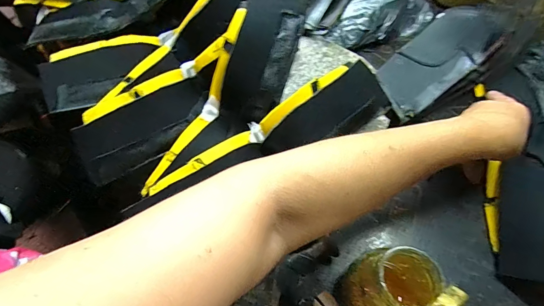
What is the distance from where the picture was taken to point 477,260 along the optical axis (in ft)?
1.125

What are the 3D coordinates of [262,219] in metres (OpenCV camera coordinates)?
(-0.006, 0.043, 0.204)

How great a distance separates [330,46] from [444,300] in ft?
1.187

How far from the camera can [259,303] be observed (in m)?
0.312

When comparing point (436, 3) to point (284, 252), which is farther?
point (436, 3)

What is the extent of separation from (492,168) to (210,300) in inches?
14.79

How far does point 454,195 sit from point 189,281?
0.345 meters

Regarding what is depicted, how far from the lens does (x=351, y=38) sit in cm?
48.6

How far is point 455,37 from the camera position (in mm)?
438

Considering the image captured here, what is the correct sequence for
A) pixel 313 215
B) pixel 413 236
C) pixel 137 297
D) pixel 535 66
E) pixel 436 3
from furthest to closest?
pixel 436 3, pixel 535 66, pixel 413 236, pixel 313 215, pixel 137 297

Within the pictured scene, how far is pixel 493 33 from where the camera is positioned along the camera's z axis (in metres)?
0.435

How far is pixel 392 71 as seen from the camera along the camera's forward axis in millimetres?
438

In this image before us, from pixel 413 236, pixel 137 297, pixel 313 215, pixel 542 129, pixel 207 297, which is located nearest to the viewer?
pixel 137 297

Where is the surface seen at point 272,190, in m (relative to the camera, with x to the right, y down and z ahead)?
(0.000, 0.026, 0.214)

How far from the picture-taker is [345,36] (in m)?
0.485

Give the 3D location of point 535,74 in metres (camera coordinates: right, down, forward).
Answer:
(0.335, -0.099, 0.434)

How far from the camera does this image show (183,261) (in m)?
0.155

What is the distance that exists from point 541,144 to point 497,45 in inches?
5.47

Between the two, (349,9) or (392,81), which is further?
(349,9)

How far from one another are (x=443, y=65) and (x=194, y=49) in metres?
0.325

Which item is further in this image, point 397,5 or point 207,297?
point 397,5

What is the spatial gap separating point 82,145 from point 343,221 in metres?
0.260

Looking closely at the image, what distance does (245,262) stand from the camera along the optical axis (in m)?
0.185
